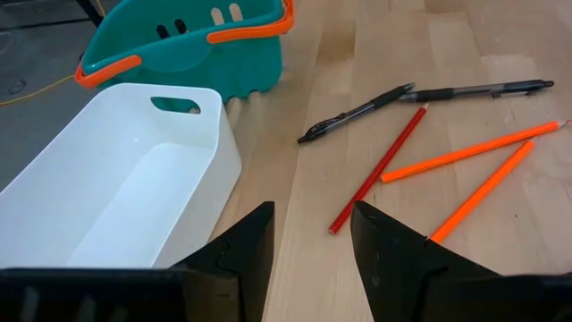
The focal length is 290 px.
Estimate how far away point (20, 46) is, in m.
2.716
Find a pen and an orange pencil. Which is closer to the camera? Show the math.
Pen: pixel (332, 123), depth ≈ 29.9 cm
Orange pencil: pixel (469, 205), depth ≈ 22.6 cm
Depths: 22.6 < 29.9
Closer: orange pencil
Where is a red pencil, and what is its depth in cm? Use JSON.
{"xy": [370, 183], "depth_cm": 25.3}
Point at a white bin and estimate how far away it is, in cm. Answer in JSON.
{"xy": [112, 204], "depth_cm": 28.9}
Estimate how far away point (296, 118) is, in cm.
32.1
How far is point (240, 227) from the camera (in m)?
0.079
